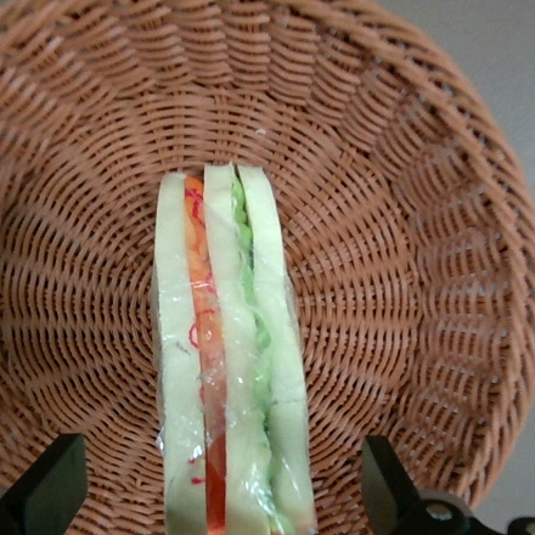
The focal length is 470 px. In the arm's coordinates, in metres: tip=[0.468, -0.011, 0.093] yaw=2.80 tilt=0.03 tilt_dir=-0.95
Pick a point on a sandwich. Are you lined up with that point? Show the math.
Sandwich: pixel (227, 383)
Going straight down, the gripper lands at: (227, 443)
Gap right in the image ≈ 0.002 m
Gap up in the image ≈ 0.025 m
Image right, in the arm's axes = (cos(yaw), sin(yaw)) = (cos(2.80), sin(2.80)) = (-0.942, 0.335)
Image up, in the arm's axes = (-sin(yaw), cos(yaw)) = (-0.335, -0.942)
Move = gap right * image right + gap up * image up = 0.002 * (-0.942, 0.335) + 0.025 * (-0.335, -0.942) = (-0.010, -0.023) m
Target = tip + move = (0.468, -0.011) + (-0.010, -0.023) = (0.458, -0.034) m
Distance to move = sqrt((-0.010)^2 + (-0.023)^2) = 0.025 m
Lined up (within 0.02 m)? 0.025 >= 0.02, so no
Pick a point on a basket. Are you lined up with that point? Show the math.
Basket: pixel (15, 238)
Going straight down, the gripper lands at: (227, 443)
Gap right in the image ≈ -0.116 m
Gap up in the image ≈ 0.068 m
Image right, in the arm's axes = (cos(yaw), sin(yaw)) = (cos(2.80), sin(2.80)) = (-0.942, 0.335)
Image up, in the arm's axes = (-sin(yaw), cos(yaw)) = (-0.335, -0.942)
Move = gap right * image right + gap up * image up = -0.116 * (-0.942, 0.335) + 0.068 * (-0.335, -0.942) = (0.086, -0.103) m
Target = tip + move = (0.468, -0.011) + (0.086, -0.103) = (0.554, -0.114) m
Distance to move = sqrt(0.086^2 + (-0.103)^2) = 0.134 m
Lined up (within 0.02 m)? 0.134 >= 0.02, so no
